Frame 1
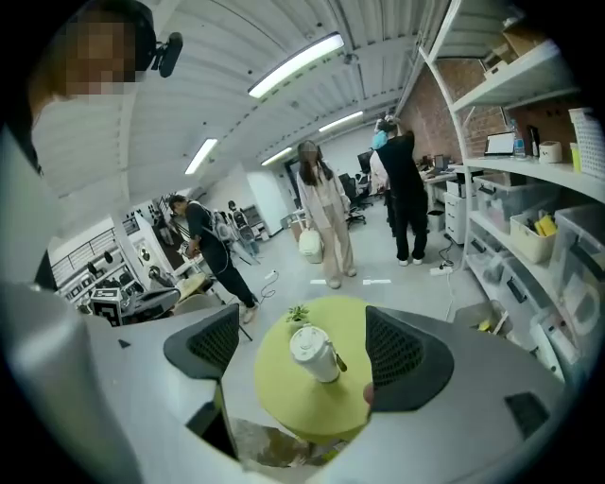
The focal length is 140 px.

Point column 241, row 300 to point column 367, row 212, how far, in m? 3.6
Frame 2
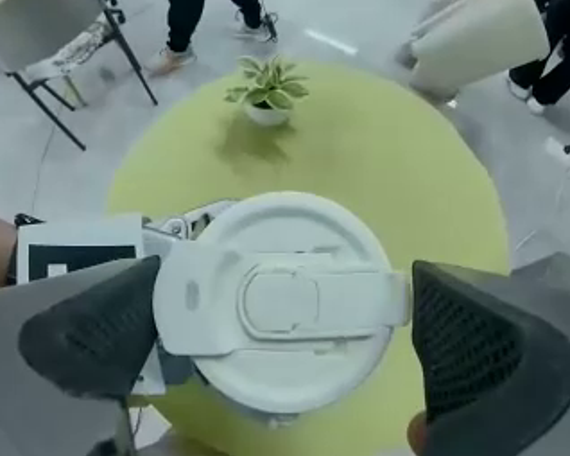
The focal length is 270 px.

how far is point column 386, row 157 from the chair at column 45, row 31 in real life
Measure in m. 1.1
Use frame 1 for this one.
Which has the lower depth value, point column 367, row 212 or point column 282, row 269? point column 282, row 269
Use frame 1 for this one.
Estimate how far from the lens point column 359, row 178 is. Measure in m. 4.3
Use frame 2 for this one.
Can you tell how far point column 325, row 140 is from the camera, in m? 0.3
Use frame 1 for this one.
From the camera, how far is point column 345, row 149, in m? 4.4
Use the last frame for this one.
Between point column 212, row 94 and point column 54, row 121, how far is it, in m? 1.1
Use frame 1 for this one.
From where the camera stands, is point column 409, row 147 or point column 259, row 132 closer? point column 409, row 147
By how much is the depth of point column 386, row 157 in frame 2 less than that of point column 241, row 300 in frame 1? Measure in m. 1.3
